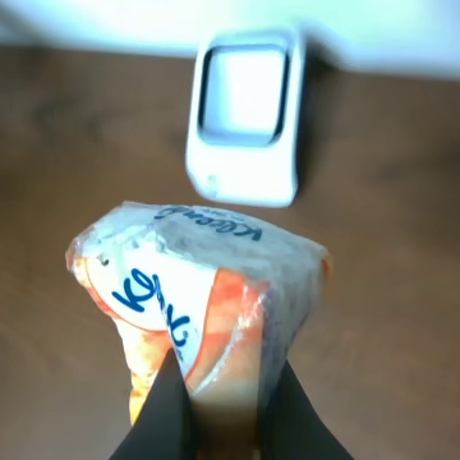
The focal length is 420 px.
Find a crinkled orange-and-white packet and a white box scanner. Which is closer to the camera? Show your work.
Crinkled orange-and-white packet: pixel (203, 279), depth ≈ 7.3 cm
White box scanner: pixel (248, 77), depth ≈ 32.2 cm
Compare the depths: 7.3 < 32.2
Answer: crinkled orange-and-white packet
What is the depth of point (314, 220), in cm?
35.6
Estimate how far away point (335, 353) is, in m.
0.32
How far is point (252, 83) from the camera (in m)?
0.32
